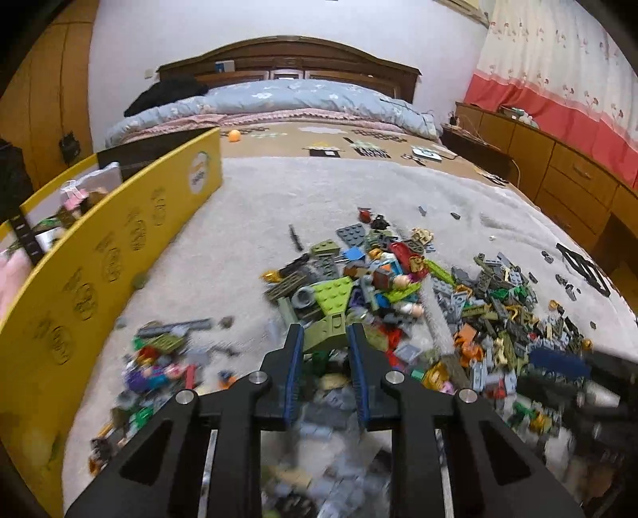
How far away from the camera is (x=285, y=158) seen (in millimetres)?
479

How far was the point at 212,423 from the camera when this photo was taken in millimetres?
62

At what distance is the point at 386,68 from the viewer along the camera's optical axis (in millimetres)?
1418

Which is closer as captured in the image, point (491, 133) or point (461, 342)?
point (461, 342)

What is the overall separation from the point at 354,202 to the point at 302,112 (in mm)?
966

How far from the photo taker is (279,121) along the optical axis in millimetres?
1018

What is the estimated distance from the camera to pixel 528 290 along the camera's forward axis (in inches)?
7.87

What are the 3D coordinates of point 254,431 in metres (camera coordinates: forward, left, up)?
(0.058, 0.020, -0.048)

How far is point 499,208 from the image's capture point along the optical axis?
0.39m

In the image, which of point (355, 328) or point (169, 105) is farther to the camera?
point (169, 105)

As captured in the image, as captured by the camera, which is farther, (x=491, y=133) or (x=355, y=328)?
(x=491, y=133)

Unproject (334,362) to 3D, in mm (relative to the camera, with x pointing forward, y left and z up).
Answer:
(139, -6, -57)

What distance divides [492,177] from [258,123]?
3.423 ft

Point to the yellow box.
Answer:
[99, 271]

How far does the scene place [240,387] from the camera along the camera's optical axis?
0.239 ft

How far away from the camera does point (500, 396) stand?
0.393 feet

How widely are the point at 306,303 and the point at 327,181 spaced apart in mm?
267

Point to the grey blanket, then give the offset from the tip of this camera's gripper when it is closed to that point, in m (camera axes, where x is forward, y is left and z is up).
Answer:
(279, 191), offset (0.203, 0.063, 0.143)

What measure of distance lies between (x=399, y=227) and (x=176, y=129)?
49.11 inches
